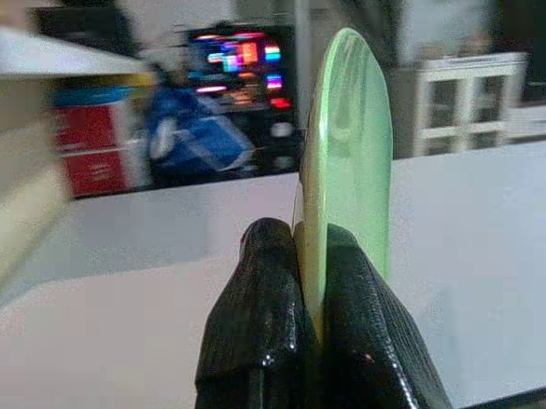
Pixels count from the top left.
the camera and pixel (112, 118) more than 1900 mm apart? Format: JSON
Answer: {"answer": false}
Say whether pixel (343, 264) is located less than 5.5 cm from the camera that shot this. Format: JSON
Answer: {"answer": false}
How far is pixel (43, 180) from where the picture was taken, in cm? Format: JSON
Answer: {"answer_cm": 77.5}
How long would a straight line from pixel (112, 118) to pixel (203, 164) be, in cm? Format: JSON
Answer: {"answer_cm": 23.9}
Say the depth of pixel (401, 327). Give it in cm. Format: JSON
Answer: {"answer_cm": 6.1}
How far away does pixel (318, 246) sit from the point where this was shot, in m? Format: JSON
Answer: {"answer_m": 0.070}
